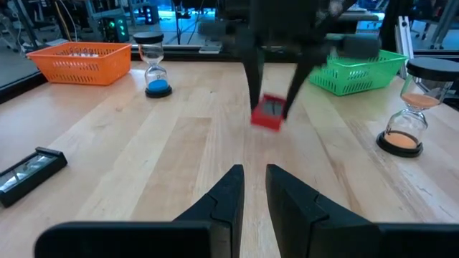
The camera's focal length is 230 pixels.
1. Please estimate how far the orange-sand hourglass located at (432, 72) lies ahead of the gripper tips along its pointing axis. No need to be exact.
Approximately 12 centimeters.
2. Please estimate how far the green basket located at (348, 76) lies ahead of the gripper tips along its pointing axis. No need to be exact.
Approximately 28 centimeters.
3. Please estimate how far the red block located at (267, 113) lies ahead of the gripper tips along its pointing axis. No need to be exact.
Approximately 15 centimeters.
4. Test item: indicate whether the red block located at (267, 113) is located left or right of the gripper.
Right, judging by the image.
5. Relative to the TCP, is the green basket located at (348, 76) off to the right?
Yep.
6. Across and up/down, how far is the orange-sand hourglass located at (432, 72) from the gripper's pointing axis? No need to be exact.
It's 17 centimeters right and 3 centimeters up in the gripper's frame.
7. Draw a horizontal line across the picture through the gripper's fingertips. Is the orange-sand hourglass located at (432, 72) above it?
Yep.
